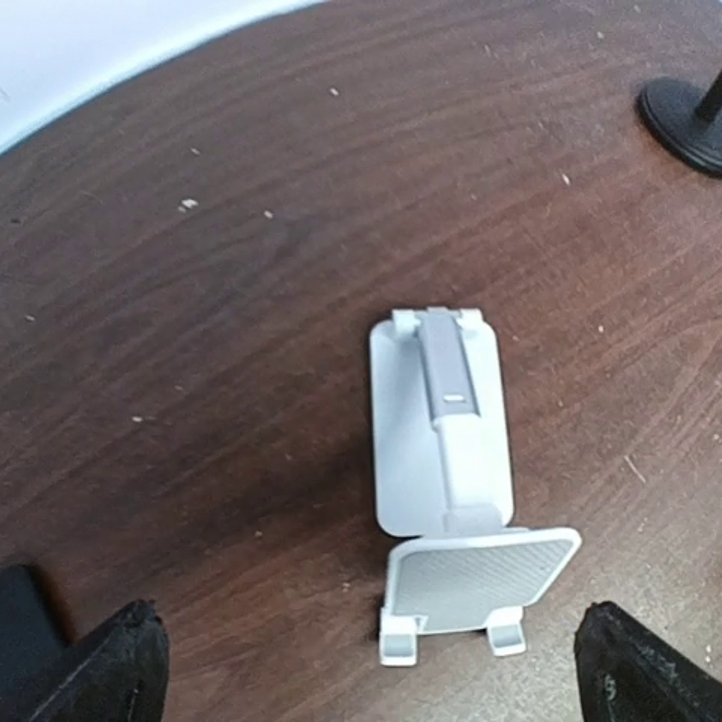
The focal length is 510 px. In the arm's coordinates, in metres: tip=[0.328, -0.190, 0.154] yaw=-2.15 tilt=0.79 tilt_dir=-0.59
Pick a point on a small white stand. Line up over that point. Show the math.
Small white stand: pixel (471, 572)
Going straight down, the gripper lands at: (368, 595)
Error right in the image ~ 0.035 m
Error up in the image ~ 0.012 m
Image right, in the arm's axes = (cos(yaw), sin(yaw)) = (cos(-2.15), sin(-2.15)) = (-0.547, -0.837)
Image up, in the arm's axes = (-sin(yaw), cos(yaw)) = (0.837, -0.547)
Move = error right * image right + error up * image up = 0.035 * (-0.547, -0.837) + 0.012 * (0.837, -0.547) = (-0.009, -0.036) m
Goal = tip + move = (0.328, -0.190) + (-0.009, -0.036) = (0.319, -0.226) m
Distance to move = sqrt((-0.009)**2 + (-0.036)**2) = 0.037 m
Lined up to begin with (within 0.02 m)? 0.037 >= 0.02, so no
